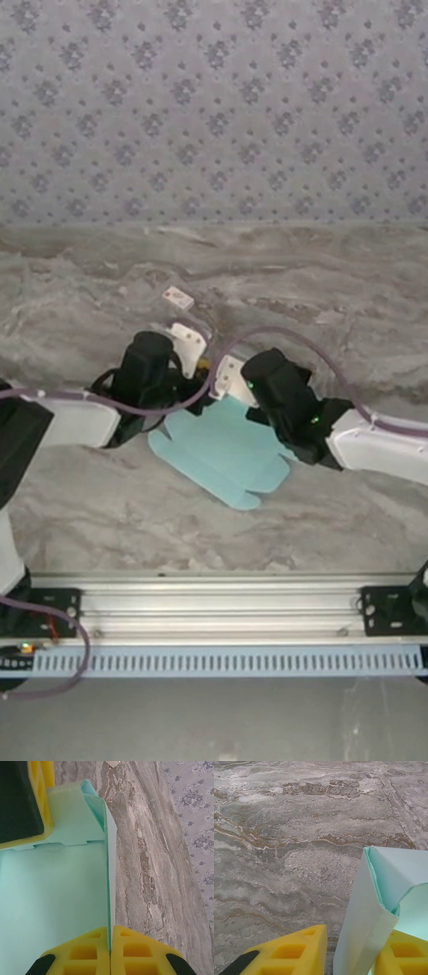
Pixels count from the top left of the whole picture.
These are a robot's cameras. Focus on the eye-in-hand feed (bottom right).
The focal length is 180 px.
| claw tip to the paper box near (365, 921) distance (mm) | 28 |
